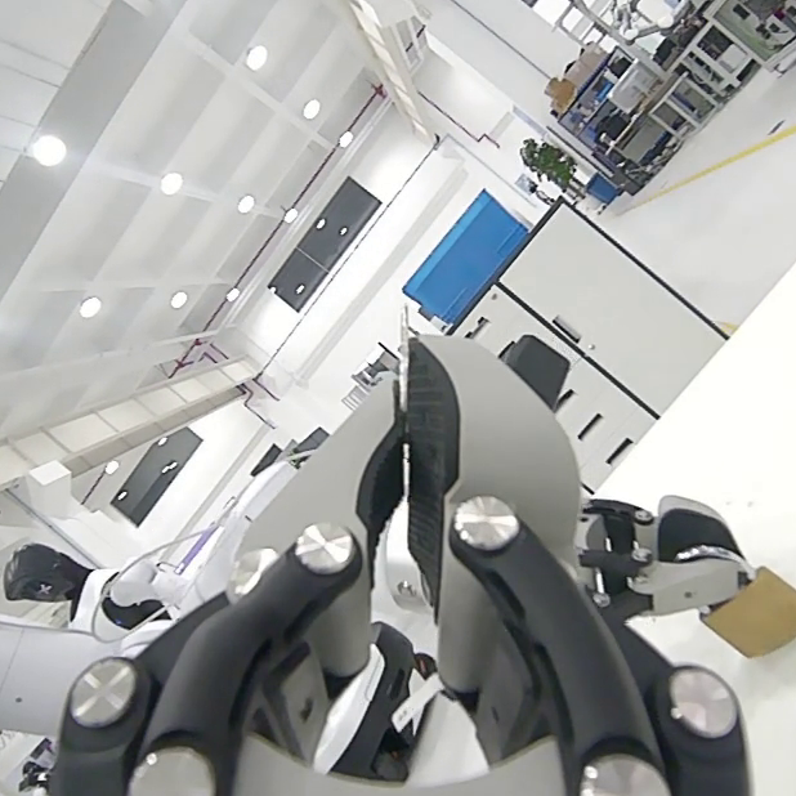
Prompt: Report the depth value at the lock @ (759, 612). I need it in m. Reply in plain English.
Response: The lock @ (759, 612) appears at a camera distance of 0.315 metres.

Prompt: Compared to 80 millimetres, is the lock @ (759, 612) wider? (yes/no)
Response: No.

